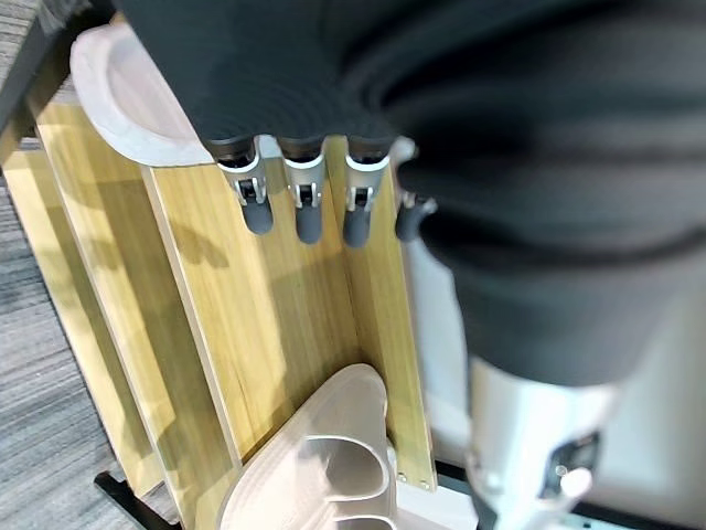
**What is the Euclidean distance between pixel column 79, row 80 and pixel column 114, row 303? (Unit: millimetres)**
about 257 mm

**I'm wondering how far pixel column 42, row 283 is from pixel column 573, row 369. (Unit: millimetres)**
about 743 mm

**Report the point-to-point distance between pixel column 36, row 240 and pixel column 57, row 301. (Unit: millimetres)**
about 91 mm

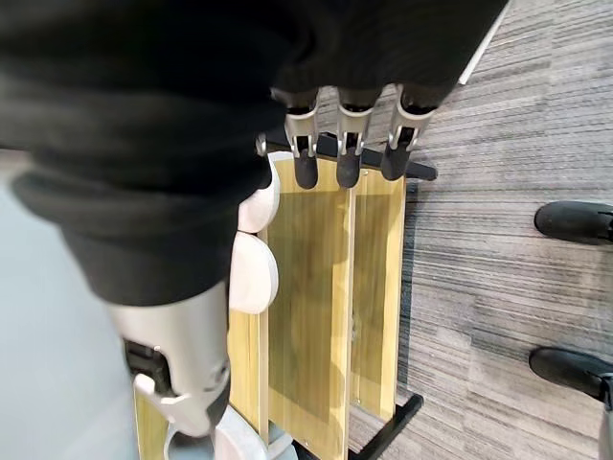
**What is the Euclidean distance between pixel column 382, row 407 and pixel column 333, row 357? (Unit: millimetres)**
about 260 mm

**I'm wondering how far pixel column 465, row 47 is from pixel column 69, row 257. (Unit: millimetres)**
about 500 mm

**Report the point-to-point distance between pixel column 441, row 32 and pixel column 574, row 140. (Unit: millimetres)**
about 646 mm

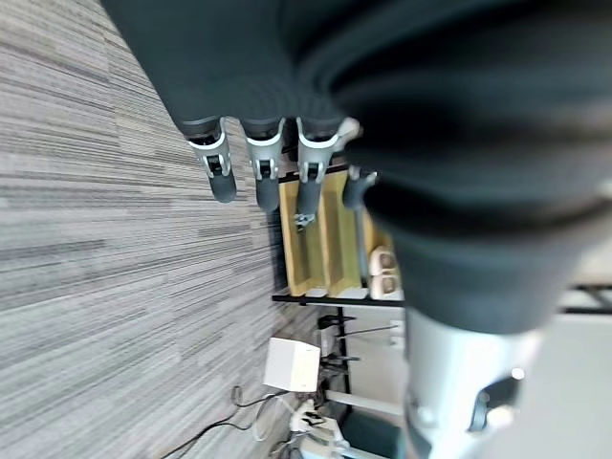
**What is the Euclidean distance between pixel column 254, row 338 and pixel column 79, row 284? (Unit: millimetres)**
about 719 mm

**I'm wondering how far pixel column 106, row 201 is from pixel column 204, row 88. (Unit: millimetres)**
about 794 mm

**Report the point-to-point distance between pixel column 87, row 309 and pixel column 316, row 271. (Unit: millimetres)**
about 975 mm

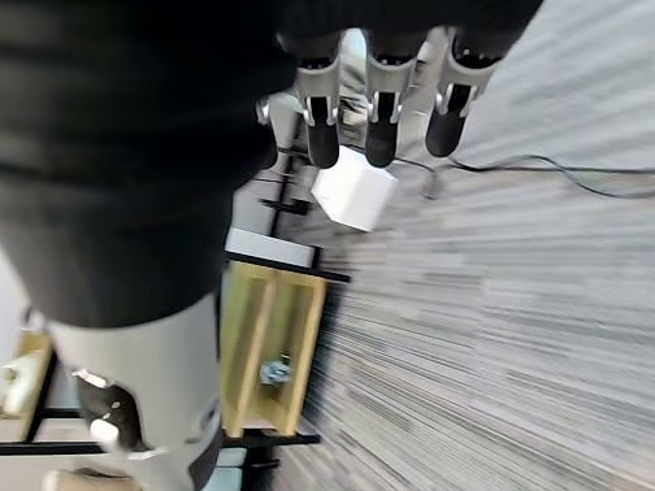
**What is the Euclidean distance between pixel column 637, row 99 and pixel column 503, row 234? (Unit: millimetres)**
about 327 mm

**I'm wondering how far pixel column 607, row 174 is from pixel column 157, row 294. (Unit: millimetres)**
about 875 mm

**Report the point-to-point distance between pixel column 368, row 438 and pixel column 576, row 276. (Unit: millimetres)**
about 692 mm

